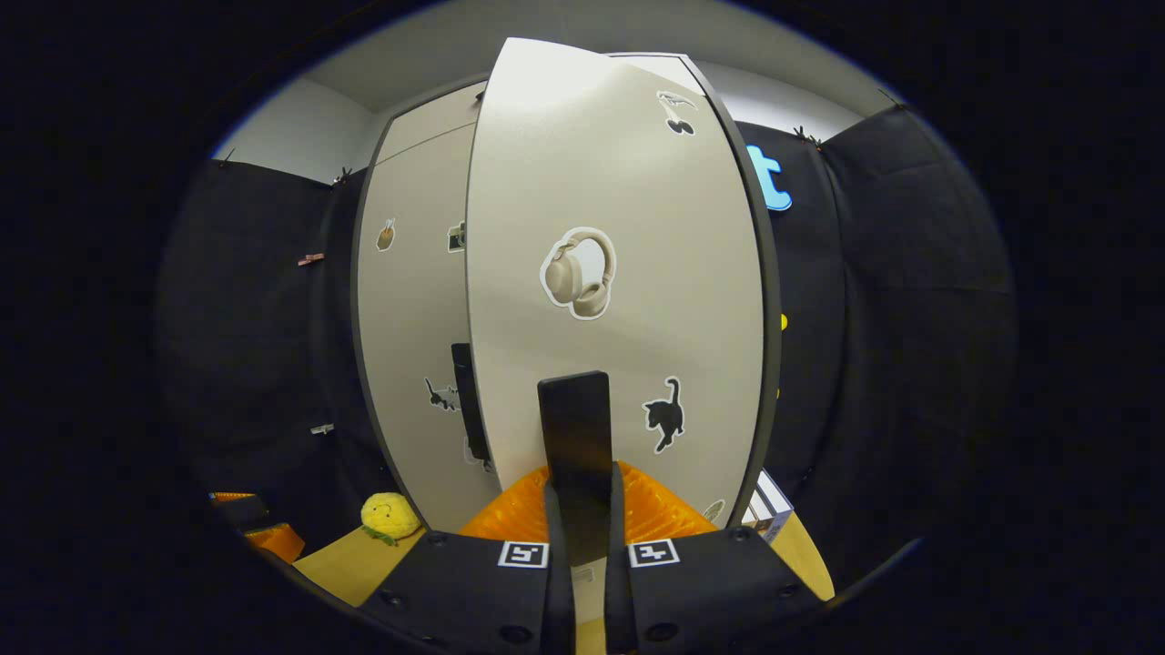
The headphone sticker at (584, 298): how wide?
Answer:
roughly 1.3 in
